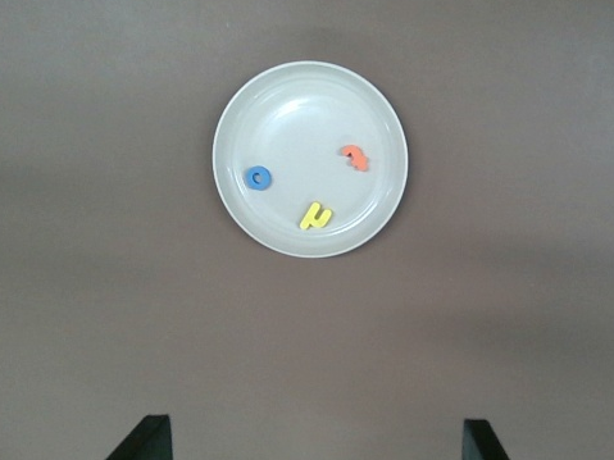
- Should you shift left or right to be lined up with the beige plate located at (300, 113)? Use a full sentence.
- To bring the tool in line with the beige plate located at (300, 113), nudge it left.
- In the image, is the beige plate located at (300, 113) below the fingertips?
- No.
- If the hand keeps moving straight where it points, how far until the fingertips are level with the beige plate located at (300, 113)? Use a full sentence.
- The beige plate located at (300, 113) lies ahead of the gripper tips, along the gripper axis, by 37.0cm.
